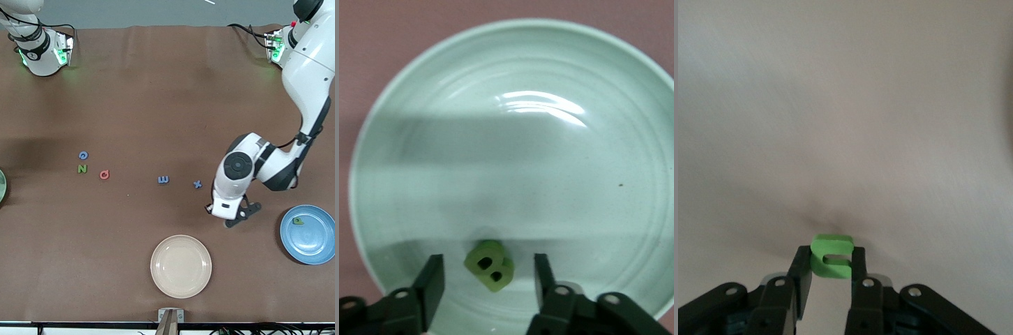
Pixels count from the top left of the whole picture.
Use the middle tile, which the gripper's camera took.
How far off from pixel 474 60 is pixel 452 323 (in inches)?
6.35

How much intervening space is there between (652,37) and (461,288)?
0.628ft

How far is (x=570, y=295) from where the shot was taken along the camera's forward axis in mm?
110

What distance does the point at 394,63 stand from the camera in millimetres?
157

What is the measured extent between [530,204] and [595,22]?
110mm

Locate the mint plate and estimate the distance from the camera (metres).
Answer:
(560, 161), 0.162 metres

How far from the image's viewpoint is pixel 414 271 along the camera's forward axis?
173 mm

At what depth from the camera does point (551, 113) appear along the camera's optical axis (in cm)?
15.6

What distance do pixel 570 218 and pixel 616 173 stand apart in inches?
1.55

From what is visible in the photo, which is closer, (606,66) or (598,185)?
(606,66)

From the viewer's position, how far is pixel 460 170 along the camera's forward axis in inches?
6.52

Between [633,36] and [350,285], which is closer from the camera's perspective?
[633,36]

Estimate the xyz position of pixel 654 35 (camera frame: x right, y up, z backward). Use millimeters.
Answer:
(81, 72, -147)

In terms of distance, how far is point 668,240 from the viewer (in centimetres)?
16.0

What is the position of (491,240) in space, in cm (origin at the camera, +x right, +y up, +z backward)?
(-1.0, -4.8, -17.5)

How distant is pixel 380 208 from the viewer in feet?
0.533

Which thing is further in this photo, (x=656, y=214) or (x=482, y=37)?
(x=656, y=214)

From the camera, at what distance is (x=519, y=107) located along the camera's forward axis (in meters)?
0.156
